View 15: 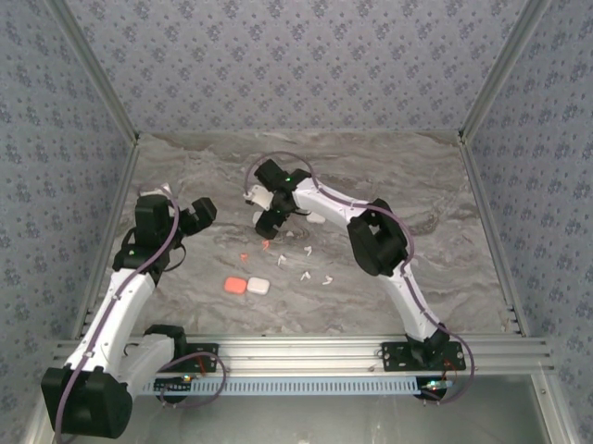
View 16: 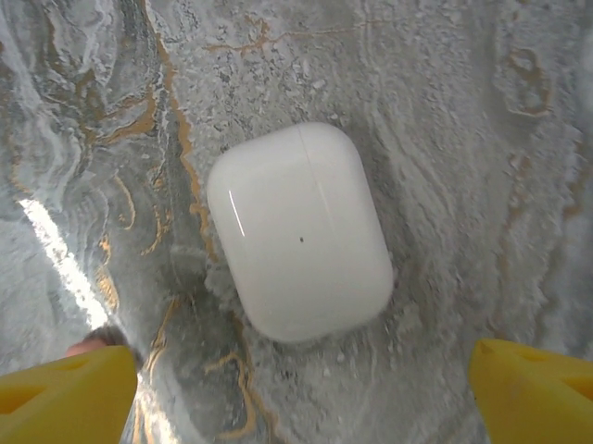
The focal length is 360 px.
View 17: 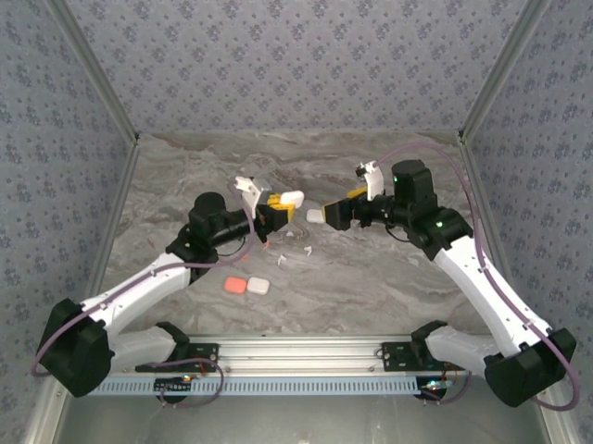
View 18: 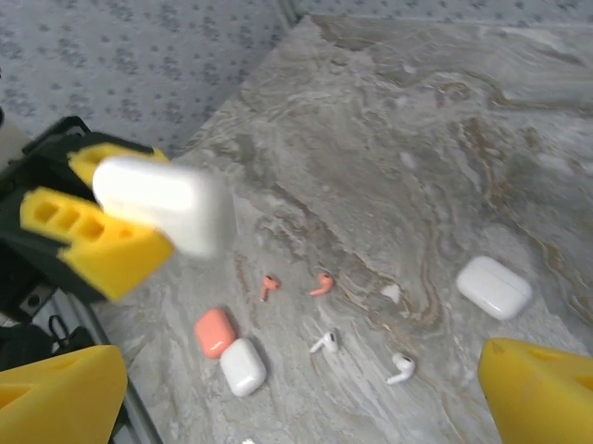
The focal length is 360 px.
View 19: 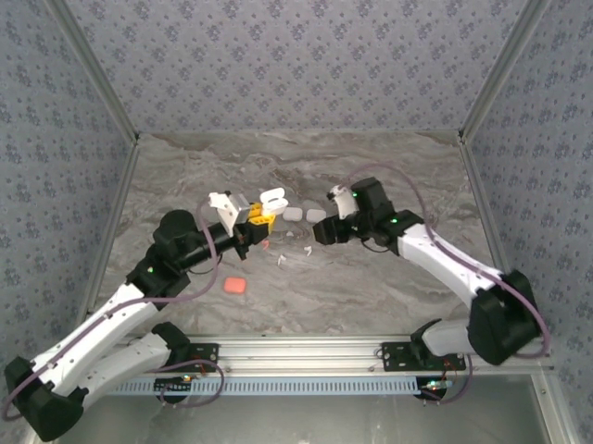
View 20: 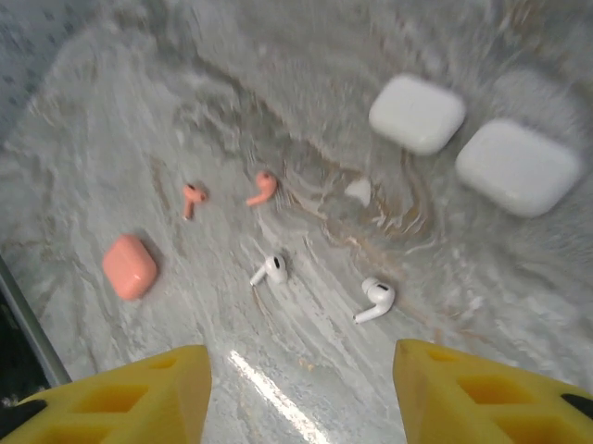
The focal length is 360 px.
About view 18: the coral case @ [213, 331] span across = 46 millimetres
